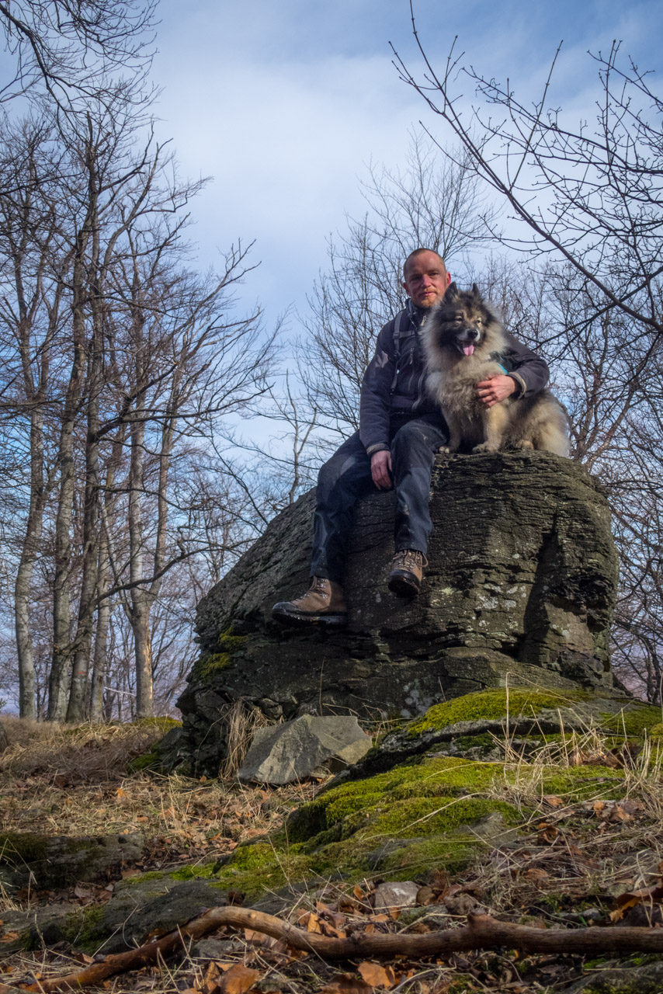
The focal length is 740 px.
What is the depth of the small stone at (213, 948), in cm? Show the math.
Endpoints: (191, 947), (242, 949)
Real size ~ 13.3 cm
Size in the image = sqrt((242 - 191)**2 + (949 - 947)**2) = 51 px
Distance from the camera = focal length * real size / size in the image = 740 * 13.3 / 51 = 193.0 cm
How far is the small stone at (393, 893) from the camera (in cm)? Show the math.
Endpoints: (374, 895), (417, 893)
Real size ~ 11.5 cm
Size in the image = sqrt((417 - 374)**2 + (895 - 893)**2) = 43 px
Distance from the camera = focal length * real size / size in the image = 740 * 11.5 / 43 = 197.9 cm
